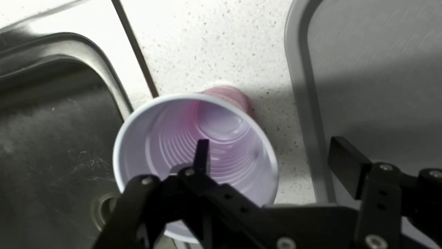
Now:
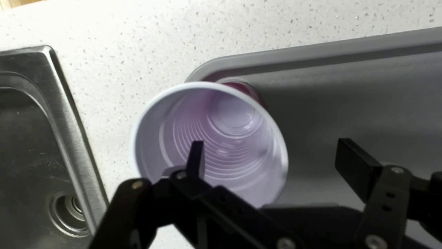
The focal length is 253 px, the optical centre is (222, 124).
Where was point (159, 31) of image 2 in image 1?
out of view
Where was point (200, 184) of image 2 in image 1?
on the gripper
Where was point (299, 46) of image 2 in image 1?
out of view
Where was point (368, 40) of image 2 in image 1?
out of view
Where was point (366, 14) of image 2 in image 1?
out of view
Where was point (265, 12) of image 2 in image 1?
out of view
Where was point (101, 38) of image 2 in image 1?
out of view
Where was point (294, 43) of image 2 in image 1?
out of view
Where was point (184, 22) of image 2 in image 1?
out of view
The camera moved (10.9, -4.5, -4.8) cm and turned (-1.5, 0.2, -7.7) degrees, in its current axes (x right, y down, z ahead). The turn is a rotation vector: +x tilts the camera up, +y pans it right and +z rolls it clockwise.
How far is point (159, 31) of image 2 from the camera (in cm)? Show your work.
Same point in image 1: out of view, so can't triangulate
Depth by eye ≈ 24.8 cm
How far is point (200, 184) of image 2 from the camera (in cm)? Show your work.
Same point in image 1: it moves with the camera, so can't triangulate
Depth by eye ≈ 10.9 cm
